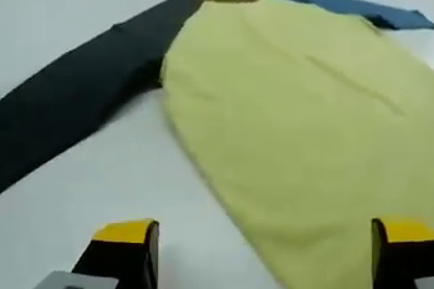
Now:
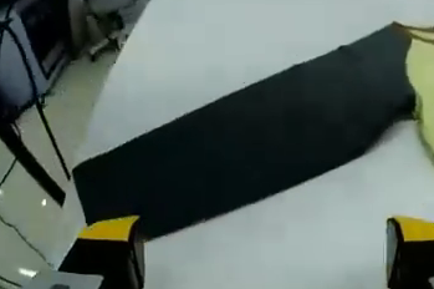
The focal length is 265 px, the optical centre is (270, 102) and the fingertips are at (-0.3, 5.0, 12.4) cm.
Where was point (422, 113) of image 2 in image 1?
[165, 78]
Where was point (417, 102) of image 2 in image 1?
[162, 67]
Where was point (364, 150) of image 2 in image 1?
[95, 129]
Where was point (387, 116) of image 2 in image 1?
[121, 89]
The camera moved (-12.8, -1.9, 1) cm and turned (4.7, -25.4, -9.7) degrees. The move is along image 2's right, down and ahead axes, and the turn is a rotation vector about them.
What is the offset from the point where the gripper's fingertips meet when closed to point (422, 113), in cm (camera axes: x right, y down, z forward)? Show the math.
In image 1: (165, 78)
Lens distortion: too large to triangulate
Estimated depth ≈ 22.3 cm
Right of the camera ≈ 14.5 cm
Down from the camera ≈ 1.1 cm
Offset = (right, down, depth) - fingertips = (14.5, 1.1, 22.3) - (-0.3, 5.0, 12.4) = (14.8, -3.9, 9.9) cm
If I closed now, would that point be between the fingertips? no
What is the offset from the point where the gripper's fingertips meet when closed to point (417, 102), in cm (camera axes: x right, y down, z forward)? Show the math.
In image 1: (162, 67)
Lens distortion: too large to triangulate
Estimated depth ≈ 22.9 cm
Right of the camera ≈ 14.3 cm
Down from the camera ≈ 0.0 cm
Offset = (right, down, depth) - fingertips = (14.3, 0.0, 22.9) - (-0.3, 5.0, 12.4) = (14.6, -5.0, 10.5) cm
If I closed now, would that point be between the fingertips? no
